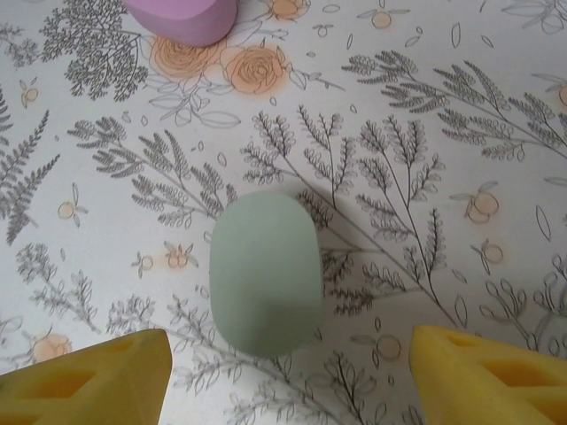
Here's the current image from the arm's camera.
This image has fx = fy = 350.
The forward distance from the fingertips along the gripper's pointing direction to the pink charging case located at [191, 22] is 4.3 inches.
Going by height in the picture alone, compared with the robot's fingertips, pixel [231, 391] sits lower.
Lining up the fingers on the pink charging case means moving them 1.7 inches to the left and 3.3 inches up.
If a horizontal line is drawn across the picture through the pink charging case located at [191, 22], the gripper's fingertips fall below it.
